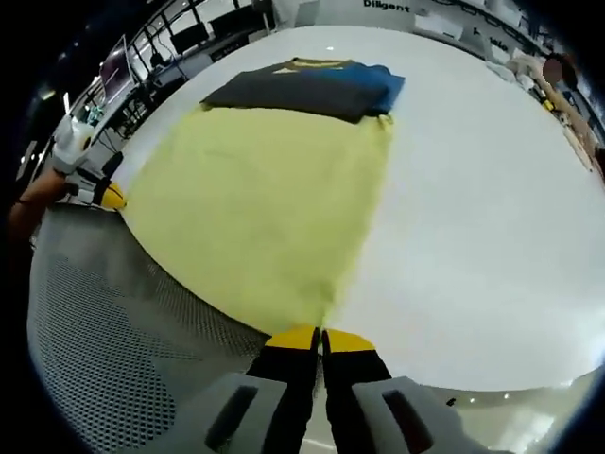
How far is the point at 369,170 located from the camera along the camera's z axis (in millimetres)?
166

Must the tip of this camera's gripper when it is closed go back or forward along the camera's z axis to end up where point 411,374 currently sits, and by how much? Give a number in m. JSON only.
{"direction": "back", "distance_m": 0.026}

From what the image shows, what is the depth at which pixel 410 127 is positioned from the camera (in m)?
0.18

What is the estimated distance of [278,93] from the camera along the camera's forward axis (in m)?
0.24

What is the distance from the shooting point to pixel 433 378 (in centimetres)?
9.6

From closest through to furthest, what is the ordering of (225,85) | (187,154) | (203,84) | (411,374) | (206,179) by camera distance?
(411,374)
(206,179)
(187,154)
(225,85)
(203,84)

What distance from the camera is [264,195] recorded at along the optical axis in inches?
6.74

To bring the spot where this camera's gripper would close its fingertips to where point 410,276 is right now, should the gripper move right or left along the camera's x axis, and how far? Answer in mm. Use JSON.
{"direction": "right", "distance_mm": 58}

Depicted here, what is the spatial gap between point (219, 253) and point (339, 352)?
0.12 metres

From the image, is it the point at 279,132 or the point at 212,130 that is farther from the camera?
the point at 212,130

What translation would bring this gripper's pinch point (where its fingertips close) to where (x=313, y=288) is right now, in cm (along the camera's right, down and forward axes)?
(-1.1, -2.0, 0.6)

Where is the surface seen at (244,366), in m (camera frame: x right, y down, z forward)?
(-0.051, 0.097, 0.120)

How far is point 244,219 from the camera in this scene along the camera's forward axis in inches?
6.46

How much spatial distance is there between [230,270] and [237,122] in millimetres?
204

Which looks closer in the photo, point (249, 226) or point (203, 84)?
point (249, 226)

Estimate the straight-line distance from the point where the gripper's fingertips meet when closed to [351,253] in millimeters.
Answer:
48

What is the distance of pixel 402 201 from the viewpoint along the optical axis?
0.497 feet

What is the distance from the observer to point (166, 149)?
0.24 meters

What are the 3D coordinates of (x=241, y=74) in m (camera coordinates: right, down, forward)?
(-0.158, -0.360, 0.312)

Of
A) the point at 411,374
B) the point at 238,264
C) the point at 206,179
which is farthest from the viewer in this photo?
the point at 206,179

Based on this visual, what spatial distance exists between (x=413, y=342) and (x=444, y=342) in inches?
1.03

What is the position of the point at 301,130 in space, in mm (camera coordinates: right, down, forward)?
(-13, -117, 199)

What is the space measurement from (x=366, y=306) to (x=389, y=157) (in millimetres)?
136

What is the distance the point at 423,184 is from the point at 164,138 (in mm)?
433

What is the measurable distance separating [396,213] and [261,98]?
0.833 ft

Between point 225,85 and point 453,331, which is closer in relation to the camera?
point 453,331

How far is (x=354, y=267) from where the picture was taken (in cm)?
13.6
